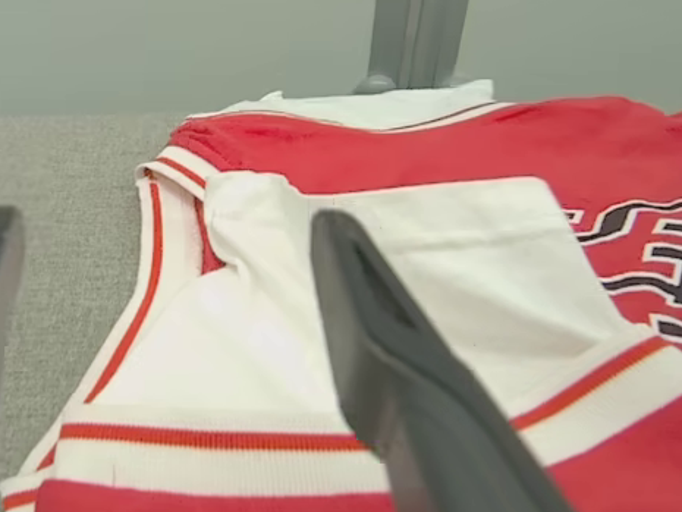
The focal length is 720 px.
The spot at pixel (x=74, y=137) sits 32.6 centimetres from the camera.
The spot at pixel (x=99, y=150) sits 31.7 centimetres from the camera.
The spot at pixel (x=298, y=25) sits 65.2 centimetres from the camera.
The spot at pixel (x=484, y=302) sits 20.7 centimetres from the camera.
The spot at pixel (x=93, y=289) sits 23.8 centimetres from the camera.
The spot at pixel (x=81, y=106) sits 65.4 centimetres from the camera.
